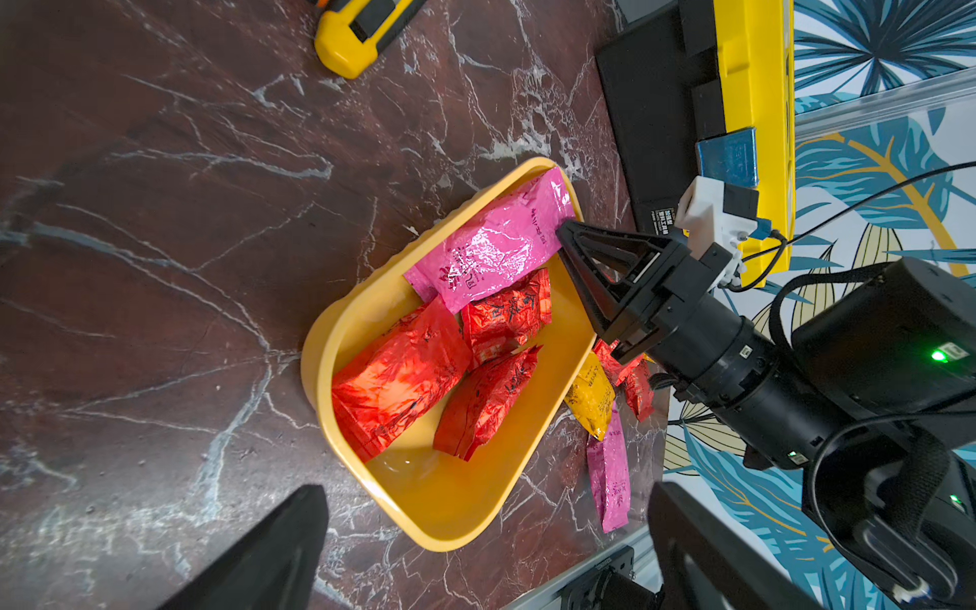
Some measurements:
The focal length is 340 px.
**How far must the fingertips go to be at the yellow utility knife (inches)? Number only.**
9.4

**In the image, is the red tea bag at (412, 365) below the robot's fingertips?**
no

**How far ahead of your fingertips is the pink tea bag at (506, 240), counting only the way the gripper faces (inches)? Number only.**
7.2

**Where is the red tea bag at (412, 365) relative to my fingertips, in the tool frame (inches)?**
left 1.9, then down 1.7, then forward 4.5

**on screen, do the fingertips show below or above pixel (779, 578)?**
above

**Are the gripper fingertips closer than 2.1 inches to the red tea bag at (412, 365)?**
no

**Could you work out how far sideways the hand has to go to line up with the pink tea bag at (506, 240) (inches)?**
right 0.6

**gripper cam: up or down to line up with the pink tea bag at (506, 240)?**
up

